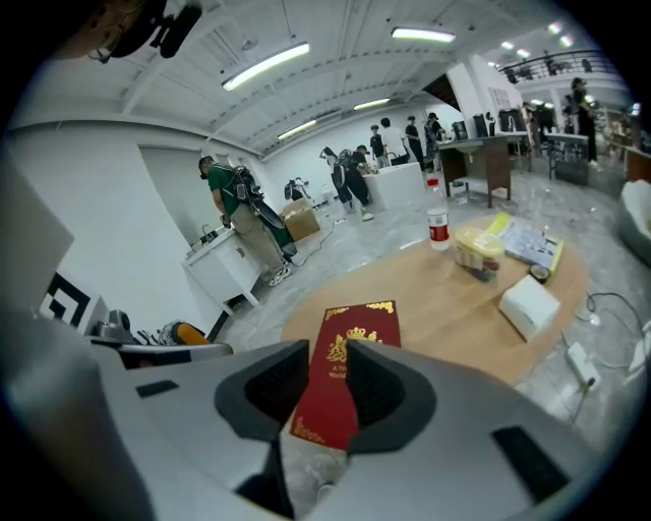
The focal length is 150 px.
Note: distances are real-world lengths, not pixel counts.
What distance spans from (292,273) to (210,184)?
4.439 feet

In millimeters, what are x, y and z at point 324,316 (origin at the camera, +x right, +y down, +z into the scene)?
(-7, 128, 364)

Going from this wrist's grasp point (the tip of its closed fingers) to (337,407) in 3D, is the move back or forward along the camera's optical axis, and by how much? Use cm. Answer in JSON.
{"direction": "forward", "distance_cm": 8.5}

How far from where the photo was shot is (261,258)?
1.765 metres

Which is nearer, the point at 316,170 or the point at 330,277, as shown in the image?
the point at 330,277

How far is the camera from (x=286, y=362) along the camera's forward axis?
81 millimetres

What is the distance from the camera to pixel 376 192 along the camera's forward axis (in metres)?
2.330

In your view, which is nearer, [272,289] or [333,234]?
[272,289]

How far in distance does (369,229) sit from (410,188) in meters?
1.072

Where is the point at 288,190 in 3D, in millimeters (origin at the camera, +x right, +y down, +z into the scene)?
(-1087, -2031, 3918)

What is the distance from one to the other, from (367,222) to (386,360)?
2317mm

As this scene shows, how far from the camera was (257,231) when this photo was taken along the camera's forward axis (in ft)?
5.308

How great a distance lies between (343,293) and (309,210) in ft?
8.261

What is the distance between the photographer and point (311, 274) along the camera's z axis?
63.76 inches

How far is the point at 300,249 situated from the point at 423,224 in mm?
1755

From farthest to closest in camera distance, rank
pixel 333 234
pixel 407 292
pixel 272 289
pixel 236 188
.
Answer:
pixel 333 234 > pixel 272 289 > pixel 236 188 > pixel 407 292

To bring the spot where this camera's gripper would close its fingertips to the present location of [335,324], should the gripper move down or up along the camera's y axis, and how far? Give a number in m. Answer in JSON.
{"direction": "down", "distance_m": 0.082}

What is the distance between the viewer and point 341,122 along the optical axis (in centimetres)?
372.8

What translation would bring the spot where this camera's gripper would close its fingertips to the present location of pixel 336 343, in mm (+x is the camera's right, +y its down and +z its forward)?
(24, 107, 184)

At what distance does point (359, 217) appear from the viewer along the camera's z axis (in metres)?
2.564

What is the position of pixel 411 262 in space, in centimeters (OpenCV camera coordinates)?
(27.6, -0.8, 47.0)

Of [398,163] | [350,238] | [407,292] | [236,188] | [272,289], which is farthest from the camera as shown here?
[398,163]

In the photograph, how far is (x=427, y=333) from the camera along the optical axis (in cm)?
26.8

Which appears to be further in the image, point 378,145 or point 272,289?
point 378,145

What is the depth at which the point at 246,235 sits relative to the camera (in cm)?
159.3

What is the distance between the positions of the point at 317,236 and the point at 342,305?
2.255 metres

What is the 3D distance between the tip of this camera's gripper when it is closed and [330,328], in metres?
0.241
